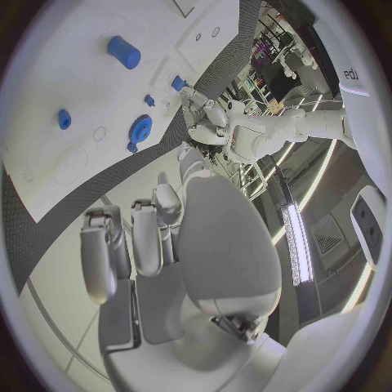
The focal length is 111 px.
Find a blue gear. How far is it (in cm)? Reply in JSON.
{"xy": [140, 130], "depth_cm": 21.0}
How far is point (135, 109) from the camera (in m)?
0.169
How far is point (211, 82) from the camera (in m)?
0.343
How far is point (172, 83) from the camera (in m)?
0.184
